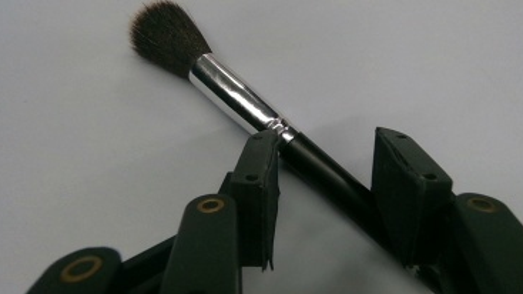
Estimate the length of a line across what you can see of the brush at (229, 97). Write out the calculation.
Actual size ≈ 11.9 cm
Endpoints: (140, 10), (379, 245)
Apparent size = √((379 − 140)² + (245 − 10)²) = 335 px
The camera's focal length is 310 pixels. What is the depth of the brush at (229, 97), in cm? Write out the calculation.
Depth = focal length × actual size ÷ apparent size = 310 × 11.9 ÷ 335 = 11.0 cm
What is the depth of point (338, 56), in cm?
13.5
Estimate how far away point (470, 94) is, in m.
0.133
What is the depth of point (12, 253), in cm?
9.8
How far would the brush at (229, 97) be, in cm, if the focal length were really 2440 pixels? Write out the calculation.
Depth = focal length × actual size ÷ apparent size = 2440 × 11.9 ÷ 335 = 86.7 cm
